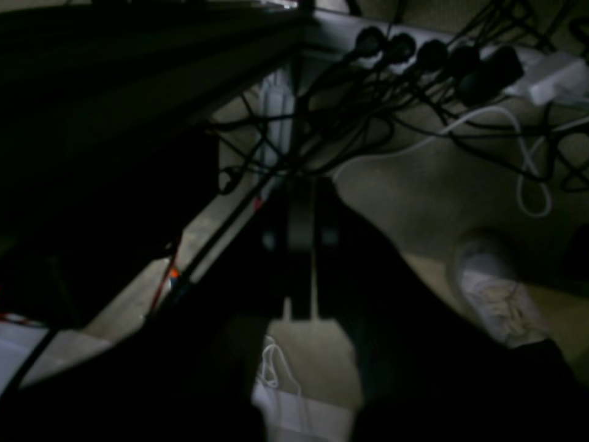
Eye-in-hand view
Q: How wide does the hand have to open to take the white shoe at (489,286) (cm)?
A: About 10.2 centimetres, judging by the image.
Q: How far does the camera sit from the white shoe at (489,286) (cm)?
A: About 64.1 centimetres from the camera.
